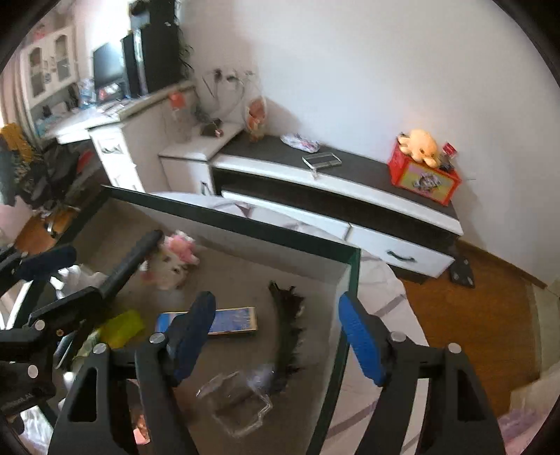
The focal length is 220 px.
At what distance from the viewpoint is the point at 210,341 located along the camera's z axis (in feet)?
0.480

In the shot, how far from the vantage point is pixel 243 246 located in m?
0.182

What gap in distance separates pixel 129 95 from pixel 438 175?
57.33 inches

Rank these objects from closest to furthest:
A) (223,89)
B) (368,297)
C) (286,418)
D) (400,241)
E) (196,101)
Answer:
(286,418), (368,297), (400,241), (223,89), (196,101)

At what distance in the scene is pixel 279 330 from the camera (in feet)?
0.503

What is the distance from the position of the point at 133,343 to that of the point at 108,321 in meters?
0.029

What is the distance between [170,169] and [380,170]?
1.013 meters

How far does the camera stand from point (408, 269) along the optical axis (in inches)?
37.10

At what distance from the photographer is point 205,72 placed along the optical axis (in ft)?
2.769

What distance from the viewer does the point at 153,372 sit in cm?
5.2

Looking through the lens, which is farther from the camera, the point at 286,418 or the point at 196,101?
the point at 196,101

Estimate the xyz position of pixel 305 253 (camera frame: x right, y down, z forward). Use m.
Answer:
(0.023, 0.011, 0.165)

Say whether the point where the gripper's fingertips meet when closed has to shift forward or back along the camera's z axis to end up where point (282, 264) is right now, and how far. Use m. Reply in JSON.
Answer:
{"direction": "forward", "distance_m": 0.053}

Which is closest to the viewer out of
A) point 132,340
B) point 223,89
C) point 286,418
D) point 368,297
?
point 286,418

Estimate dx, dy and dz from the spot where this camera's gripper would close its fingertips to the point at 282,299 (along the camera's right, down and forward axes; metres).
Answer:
(0.004, 0.011, 0.039)

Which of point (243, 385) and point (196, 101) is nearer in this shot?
point (243, 385)

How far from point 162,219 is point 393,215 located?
892 mm

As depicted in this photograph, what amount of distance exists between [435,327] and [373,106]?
3.694 feet

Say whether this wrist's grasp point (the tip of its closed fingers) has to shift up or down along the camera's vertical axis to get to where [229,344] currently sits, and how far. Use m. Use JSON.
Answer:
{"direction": "down", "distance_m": 0.042}

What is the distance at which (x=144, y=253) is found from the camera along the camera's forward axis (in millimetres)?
152

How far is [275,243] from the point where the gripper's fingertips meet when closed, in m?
0.051

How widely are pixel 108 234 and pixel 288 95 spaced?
987mm

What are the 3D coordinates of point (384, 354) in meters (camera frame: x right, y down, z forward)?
(0.040, 0.042, 0.064)

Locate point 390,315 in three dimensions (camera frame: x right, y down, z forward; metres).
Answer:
(0.103, 0.068, 0.166)

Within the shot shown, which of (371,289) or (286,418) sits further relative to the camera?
(371,289)

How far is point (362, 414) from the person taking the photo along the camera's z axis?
11.4 centimetres

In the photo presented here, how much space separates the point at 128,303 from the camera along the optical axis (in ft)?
0.511
